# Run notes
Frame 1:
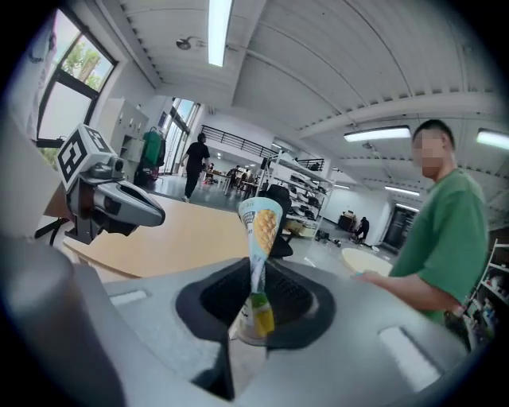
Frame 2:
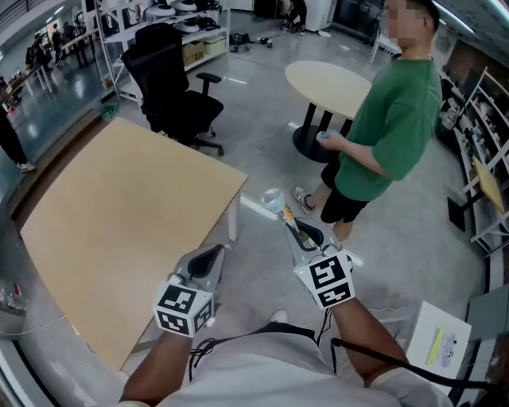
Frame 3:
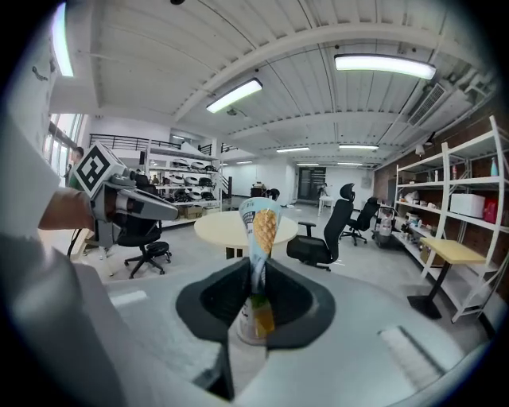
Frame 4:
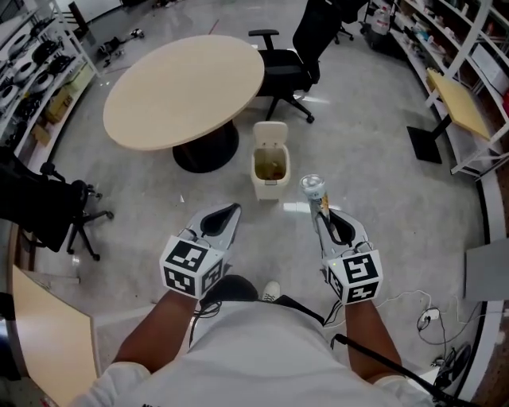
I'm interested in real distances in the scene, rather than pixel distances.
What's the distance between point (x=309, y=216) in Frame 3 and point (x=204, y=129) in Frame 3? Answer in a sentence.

A string stretched from point (x=309, y=216) in Frame 3 to point (x=204, y=129) in Frame 3 would measure 4.57 metres.

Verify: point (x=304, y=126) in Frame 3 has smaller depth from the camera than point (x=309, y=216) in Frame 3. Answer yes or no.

yes

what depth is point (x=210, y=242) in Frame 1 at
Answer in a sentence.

Looking through the camera, point (x=210, y=242) in Frame 1 is about 0.70 metres away.

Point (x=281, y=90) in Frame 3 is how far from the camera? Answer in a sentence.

The estimated depth of point (x=281, y=90) in Frame 3 from the camera is 1.66 metres.

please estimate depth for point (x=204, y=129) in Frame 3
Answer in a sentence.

The z-distance from the camera to point (x=204, y=129) in Frame 3 is 3.00 metres.

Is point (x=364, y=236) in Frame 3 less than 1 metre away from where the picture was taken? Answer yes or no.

no

